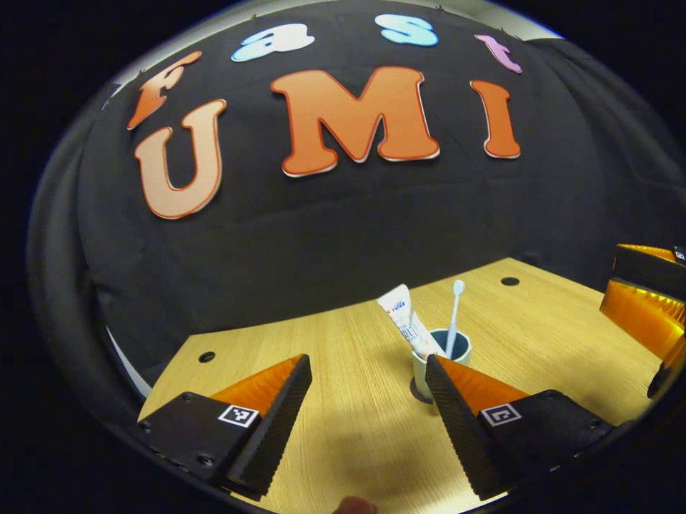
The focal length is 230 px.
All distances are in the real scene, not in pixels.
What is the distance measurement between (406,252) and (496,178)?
0.447m

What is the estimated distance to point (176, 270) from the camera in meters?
0.519

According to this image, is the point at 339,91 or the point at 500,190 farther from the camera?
the point at 500,190

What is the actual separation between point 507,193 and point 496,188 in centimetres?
6.9

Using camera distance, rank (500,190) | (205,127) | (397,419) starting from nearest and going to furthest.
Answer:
(397,419), (205,127), (500,190)

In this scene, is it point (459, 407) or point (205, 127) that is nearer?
point (459, 407)

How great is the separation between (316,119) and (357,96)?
0.442ft

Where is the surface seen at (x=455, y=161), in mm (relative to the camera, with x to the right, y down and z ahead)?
(323, -324, 560)

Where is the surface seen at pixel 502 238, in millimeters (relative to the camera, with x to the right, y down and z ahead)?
(586, -85, 693)

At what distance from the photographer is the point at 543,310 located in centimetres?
39.9

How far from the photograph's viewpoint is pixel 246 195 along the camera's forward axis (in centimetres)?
50.0

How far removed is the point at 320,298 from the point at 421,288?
0.319 metres

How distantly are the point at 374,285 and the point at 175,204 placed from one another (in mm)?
616

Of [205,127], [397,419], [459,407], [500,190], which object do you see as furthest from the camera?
[500,190]

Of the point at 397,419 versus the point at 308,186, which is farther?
the point at 308,186

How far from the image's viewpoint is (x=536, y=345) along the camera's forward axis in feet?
1.020

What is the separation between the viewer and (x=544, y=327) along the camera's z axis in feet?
1.129

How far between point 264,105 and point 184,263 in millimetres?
506

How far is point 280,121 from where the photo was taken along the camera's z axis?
0.448 meters

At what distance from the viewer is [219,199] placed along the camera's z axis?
489 millimetres

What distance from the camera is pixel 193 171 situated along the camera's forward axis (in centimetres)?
44.8

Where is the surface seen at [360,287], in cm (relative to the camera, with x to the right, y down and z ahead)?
(5.0, 9.9, 65.0)

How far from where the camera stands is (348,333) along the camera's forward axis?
57.4 centimetres
